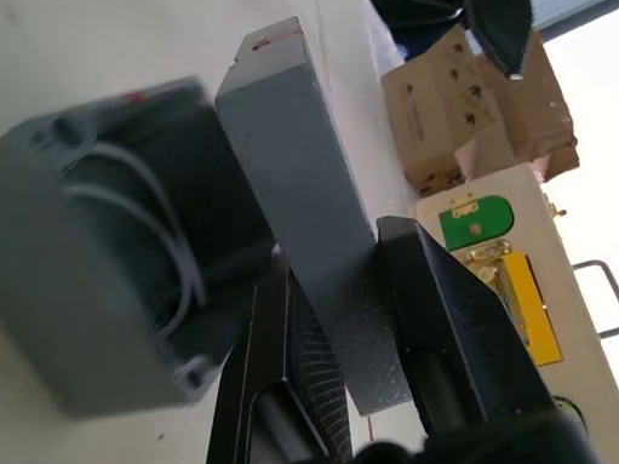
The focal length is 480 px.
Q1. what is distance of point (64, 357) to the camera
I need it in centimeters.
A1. Roughly 11 cm

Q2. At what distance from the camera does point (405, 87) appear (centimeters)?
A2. Roughly 58 cm

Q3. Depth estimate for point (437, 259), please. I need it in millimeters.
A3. Roughly 74 mm

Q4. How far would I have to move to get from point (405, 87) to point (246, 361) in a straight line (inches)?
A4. Roughly 22 in

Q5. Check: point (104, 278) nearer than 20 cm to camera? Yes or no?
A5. Yes

